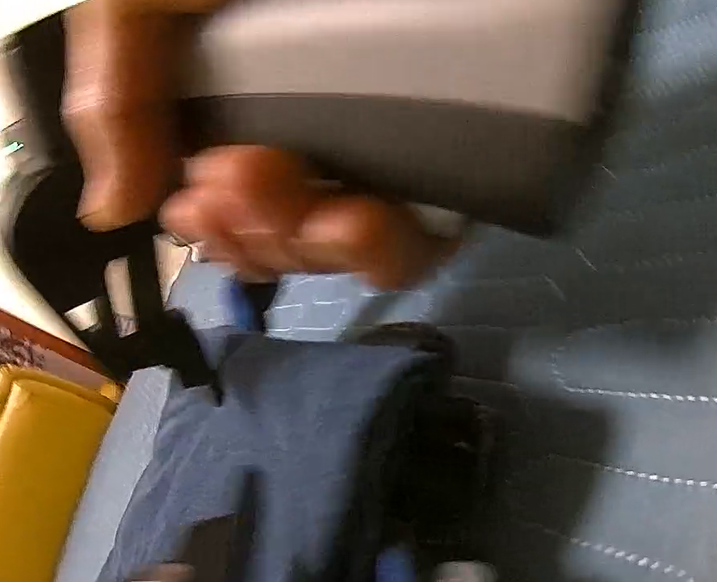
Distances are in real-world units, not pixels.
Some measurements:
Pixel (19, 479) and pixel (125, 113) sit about 177 centimeters from each other.
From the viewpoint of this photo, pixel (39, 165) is 13 centimeters away.
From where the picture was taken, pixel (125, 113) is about 9 centimeters away.
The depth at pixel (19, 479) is 131 centimeters.
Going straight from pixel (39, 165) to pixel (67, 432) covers 167 centimeters.
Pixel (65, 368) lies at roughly 216 centimeters from the camera.
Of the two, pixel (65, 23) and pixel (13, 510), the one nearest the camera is pixel (65, 23).
